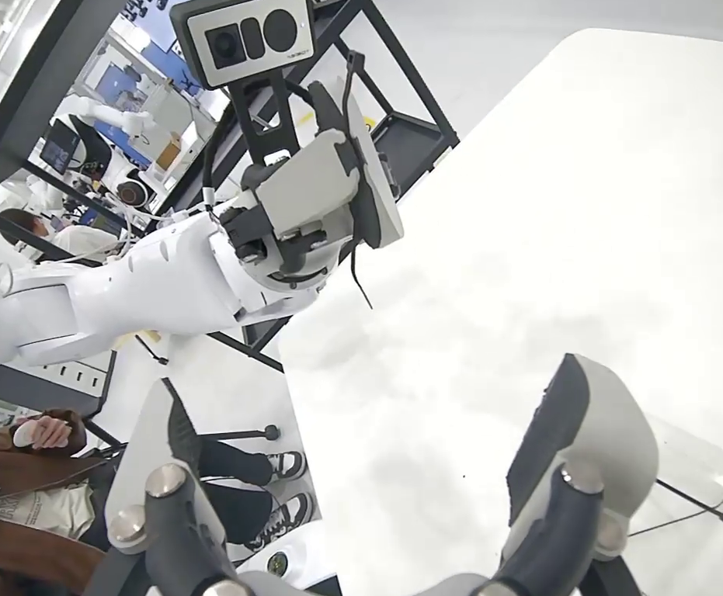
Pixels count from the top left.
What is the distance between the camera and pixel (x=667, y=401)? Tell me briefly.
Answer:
Depth: 22.4cm.
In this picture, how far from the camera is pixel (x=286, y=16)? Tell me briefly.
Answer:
Approximately 19.9cm.
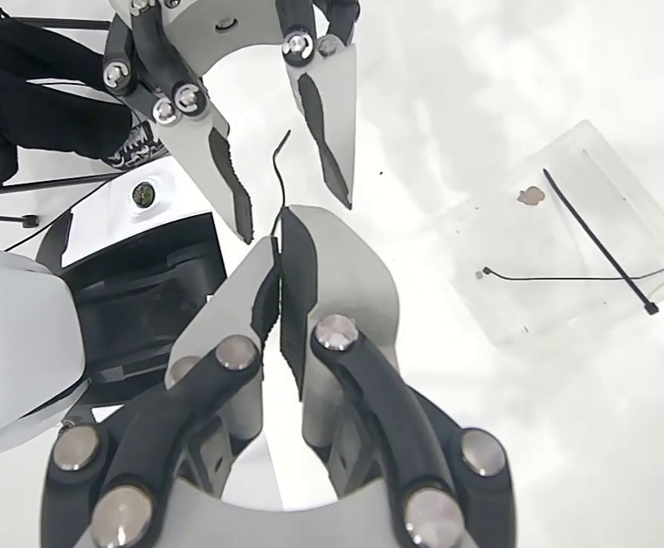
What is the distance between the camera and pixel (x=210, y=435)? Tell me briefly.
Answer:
Depth: 7.7cm.
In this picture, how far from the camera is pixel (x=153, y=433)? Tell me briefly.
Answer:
Approximately 6.9cm.
